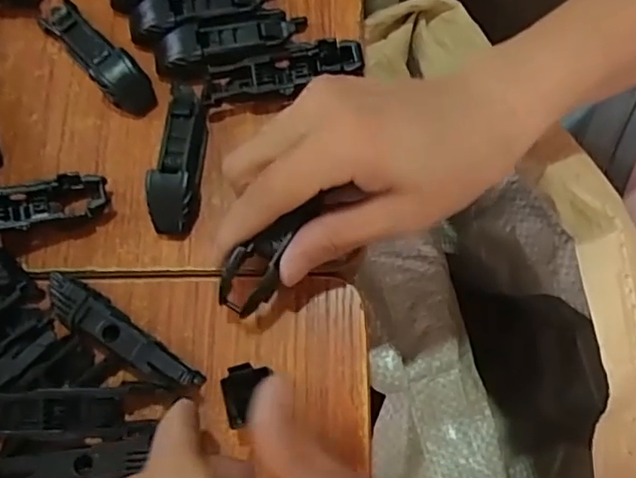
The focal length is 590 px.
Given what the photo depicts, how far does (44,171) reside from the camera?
0.891 ft

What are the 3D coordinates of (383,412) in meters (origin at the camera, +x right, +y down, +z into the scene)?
(0.034, 0.088, 0.295)

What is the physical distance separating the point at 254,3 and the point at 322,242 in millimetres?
130

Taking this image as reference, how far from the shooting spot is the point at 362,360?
24.0cm

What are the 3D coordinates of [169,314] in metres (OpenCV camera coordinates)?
(-0.063, 0.032, 0.251)

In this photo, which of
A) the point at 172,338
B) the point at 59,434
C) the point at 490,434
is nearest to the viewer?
the point at 59,434

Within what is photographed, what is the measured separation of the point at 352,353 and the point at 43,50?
0.21 metres

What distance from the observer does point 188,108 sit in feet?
0.86

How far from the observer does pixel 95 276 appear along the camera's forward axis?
25.6cm

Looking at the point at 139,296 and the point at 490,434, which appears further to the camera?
the point at 490,434

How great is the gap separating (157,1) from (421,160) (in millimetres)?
156

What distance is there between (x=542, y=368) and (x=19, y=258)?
0.38 metres

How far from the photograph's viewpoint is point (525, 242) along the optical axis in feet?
1.16

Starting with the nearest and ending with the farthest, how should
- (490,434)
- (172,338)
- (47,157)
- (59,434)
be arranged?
1. (59,434)
2. (172,338)
3. (47,157)
4. (490,434)

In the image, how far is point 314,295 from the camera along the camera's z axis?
249 millimetres

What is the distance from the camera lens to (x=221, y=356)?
24.4cm

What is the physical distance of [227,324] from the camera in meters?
0.25

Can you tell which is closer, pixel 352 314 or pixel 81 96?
pixel 352 314

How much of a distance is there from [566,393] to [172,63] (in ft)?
1.14

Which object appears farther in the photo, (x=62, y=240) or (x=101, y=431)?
(x=62, y=240)

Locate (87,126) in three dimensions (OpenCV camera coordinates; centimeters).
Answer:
(-10.7, -5.2, 27.6)

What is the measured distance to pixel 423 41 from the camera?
0.35 meters
